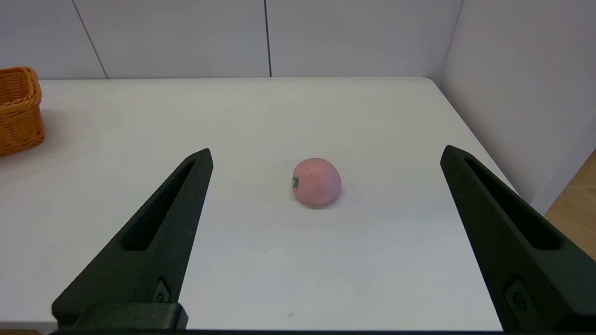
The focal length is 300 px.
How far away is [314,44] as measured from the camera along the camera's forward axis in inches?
25.85

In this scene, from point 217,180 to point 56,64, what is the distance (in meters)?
0.60

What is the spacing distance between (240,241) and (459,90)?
0.54 metres

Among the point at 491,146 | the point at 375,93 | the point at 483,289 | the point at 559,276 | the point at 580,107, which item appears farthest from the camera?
the point at 375,93

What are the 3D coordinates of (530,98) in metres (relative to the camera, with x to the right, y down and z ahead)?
(0.319, -0.098, 0.411)

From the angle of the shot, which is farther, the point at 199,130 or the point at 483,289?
the point at 199,130

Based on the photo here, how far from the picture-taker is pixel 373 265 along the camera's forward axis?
30.9cm

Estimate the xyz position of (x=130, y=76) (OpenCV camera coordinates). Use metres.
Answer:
(-0.405, -0.224, 0.719)

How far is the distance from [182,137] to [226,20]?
0.28 metres

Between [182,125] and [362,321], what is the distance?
443mm

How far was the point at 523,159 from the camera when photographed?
42.1 cm

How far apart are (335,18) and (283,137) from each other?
0.30m

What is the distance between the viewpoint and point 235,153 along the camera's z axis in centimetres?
47.3

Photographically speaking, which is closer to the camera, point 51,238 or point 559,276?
point 559,276

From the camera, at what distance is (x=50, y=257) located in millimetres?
328

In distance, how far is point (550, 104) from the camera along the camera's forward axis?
1.234 ft

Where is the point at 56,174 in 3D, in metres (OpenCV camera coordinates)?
(-0.360, 0.007, 0.443)

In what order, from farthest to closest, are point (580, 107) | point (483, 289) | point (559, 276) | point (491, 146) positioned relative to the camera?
point (491, 146), point (580, 107), point (483, 289), point (559, 276)

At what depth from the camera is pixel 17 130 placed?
0.46 meters

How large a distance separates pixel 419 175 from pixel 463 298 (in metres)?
0.18

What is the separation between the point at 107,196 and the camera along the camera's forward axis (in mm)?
401

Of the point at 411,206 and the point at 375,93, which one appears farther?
the point at 375,93

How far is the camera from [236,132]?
521 mm
